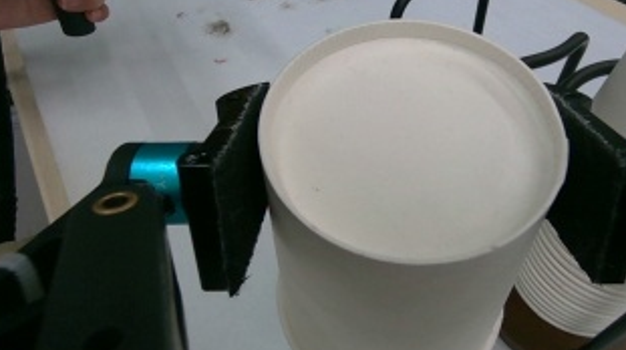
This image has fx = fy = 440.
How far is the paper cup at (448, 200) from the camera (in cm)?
8.0
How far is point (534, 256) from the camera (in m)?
0.218
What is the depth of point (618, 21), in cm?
44.7
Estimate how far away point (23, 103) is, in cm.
36.3
